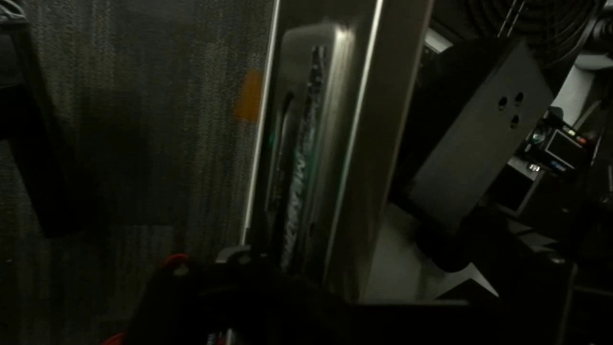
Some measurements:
Operator: Measured from the camera, is pixel (x=567, y=303) farther than pixel (x=103, y=303)? Write 1 for yes and 0 for no.
Robot: 0
Operator: Which is at a greater distance from the camera, pixel (x=212, y=79) or pixel (x=463, y=206)?
Robot: pixel (x=212, y=79)
Operator: Work out how far pixel (x=424, y=290) is from the camera's viewpoint. Measure in inches.
Robot: 10 inches
